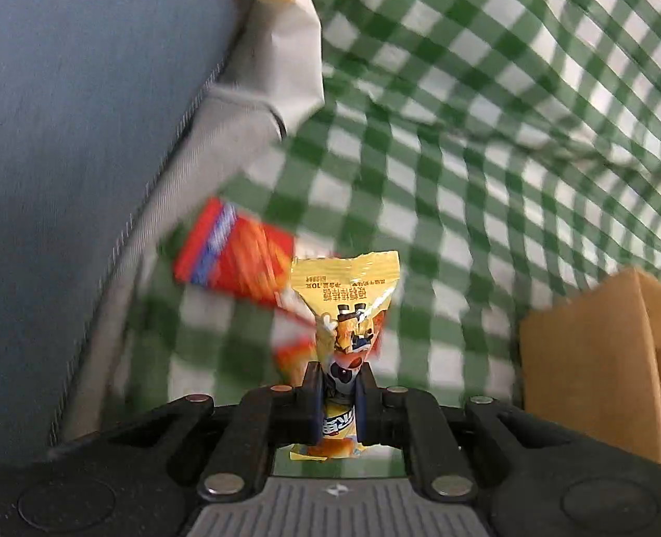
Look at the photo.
For this image, determine the depth of the red snack packet @ (236,258).
A. 79.3 centimeters
B. 13.0 centimeters
C. 43.4 centimeters
D. 23.7 centimeters

D

Checking: how far is the blue sofa cushion @ (64,139) from the white paper bag @ (293,61)?
A. 28.3 centimeters
B. 18.8 centimeters
C. 12.5 centimeters
D. 8.3 centimeters

B

How far away from the viewer does the yellow snack packet @ (347,305) sit?
A. 6.3 centimeters
B. 12.8 centimeters

B

